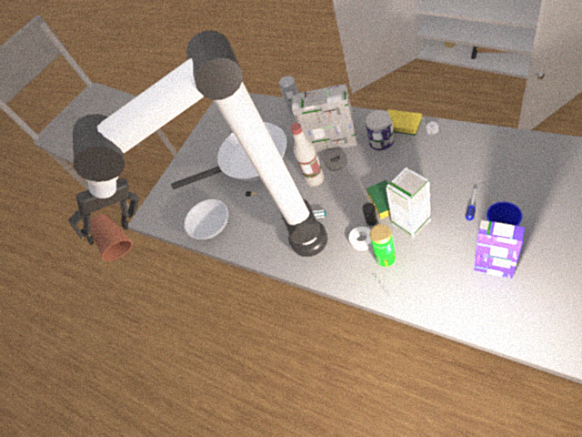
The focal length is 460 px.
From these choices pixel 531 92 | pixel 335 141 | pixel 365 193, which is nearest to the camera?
pixel 365 193

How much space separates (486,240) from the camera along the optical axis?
1.001 m

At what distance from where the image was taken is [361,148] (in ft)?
4.732

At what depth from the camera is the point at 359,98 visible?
2.433 meters

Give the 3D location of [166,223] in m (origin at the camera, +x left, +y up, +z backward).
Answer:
(0.404, -0.016, -1.492)

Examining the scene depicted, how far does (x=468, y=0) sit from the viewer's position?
2178mm

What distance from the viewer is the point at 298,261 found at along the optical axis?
1.281 metres

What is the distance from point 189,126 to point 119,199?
1.826m

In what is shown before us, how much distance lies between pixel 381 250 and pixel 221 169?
24.98 inches

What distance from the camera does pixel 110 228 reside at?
1027mm

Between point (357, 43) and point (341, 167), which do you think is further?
point (357, 43)

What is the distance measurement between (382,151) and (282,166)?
1.655ft

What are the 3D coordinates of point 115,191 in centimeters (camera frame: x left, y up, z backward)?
(34.9, 5.3, -90.9)

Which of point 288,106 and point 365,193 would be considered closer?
point 365,193

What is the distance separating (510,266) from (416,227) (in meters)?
0.243

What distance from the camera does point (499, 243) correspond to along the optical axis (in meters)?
0.992

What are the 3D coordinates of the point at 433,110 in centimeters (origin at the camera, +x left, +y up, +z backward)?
(-69.8, 52.9, -225.1)

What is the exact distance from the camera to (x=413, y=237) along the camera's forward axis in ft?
3.992

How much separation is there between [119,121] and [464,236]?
872 mm

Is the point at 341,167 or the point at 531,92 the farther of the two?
the point at 531,92

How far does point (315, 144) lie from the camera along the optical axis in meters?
1.454

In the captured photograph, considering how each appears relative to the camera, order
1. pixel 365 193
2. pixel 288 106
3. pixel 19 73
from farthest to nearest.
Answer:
pixel 19 73, pixel 288 106, pixel 365 193

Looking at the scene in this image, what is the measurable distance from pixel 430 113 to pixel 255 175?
1.157 m
